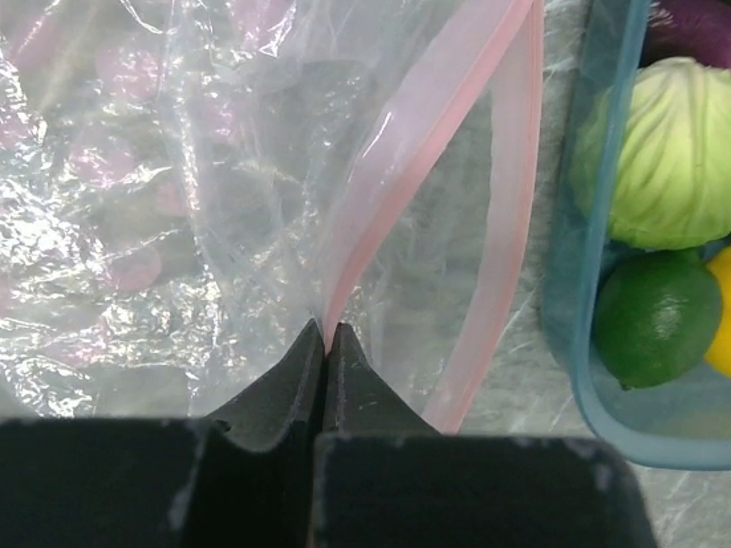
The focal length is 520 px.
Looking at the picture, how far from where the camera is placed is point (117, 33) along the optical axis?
239 mm

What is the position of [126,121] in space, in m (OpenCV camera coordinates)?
(-0.116, -0.074, 0.247)

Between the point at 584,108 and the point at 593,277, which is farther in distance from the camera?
the point at 584,108

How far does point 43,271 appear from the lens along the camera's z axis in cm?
25.0

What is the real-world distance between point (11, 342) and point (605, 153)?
0.30 metres

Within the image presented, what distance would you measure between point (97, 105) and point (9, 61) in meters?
0.04

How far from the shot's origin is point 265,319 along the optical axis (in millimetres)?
286

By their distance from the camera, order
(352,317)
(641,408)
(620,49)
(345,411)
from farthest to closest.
(641,408) → (352,317) → (620,49) → (345,411)

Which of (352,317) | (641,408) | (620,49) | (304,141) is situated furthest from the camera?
(641,408)

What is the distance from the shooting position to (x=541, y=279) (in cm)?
33.4

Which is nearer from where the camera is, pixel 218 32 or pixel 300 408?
pixel 300 408

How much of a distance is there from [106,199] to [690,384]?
0.41 metres

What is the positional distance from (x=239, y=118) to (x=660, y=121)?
8.12 inches

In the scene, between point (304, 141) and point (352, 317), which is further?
point (352, 317)

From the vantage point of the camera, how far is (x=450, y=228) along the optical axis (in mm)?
308

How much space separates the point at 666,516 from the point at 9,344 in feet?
1.56

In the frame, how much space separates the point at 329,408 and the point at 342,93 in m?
0.22

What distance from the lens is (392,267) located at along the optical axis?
0.993 feet

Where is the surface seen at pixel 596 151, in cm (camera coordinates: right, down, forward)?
(11.1, -5.9, 25.1)

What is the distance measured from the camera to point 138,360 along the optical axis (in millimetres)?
271

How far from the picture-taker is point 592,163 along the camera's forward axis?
0.838ft

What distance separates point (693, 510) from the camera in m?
0.42

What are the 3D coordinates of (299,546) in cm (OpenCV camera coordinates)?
(-0.9, 3.5, 6.6)
